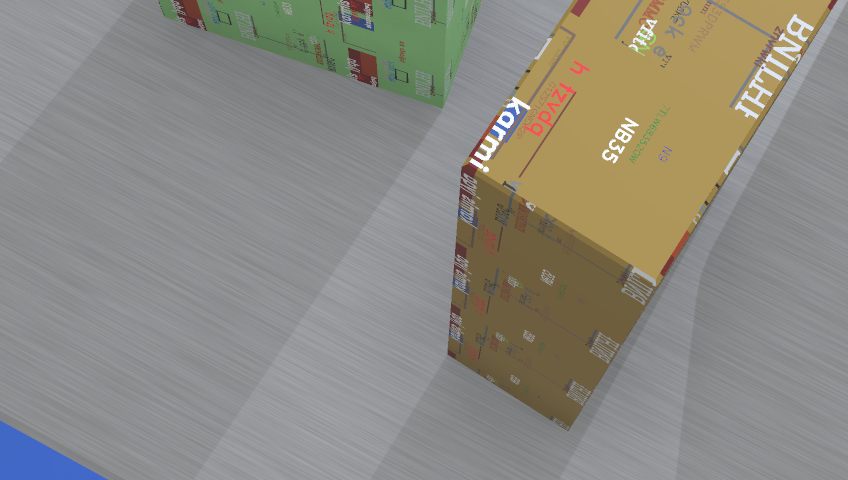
Q: Which has the larger depth value, pixel column 639, row 337 or the box at column 606, row 180?
Options: pixel column 639, row 337 | the box at column 606, row 180
A: pixel column 639, row 337
Q: Find the depth of pixel column 70, row 286.
Options: 0.453 metres | 0.226 metres | 0.320 metres
A: 0.453 metres
Q: How far from the camera would you say pixel column 219, row 180 is?
Options: 0.663 metres | 0.954 metres | 0.320 metres | 0.460 metres
A: 0.460 metres
